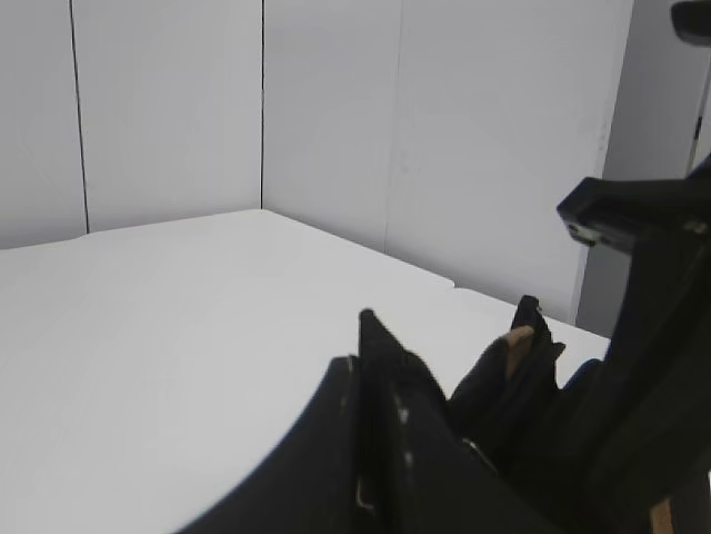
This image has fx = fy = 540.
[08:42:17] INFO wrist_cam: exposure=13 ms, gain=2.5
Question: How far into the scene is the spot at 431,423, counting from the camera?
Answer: approx. 0.088 m

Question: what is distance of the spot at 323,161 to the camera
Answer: approx. 0.912 m

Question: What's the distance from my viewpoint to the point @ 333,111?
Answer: approx. 0.876 m

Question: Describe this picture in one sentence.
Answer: A plain white surface stands in front of pale grey upright panels, with dark gripper parts reaching in from the bottom and right.

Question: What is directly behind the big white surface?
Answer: Pale grey upright panels

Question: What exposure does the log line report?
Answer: 13 ms

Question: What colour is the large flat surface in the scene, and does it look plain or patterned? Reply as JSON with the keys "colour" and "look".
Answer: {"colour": "white", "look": "plain"}

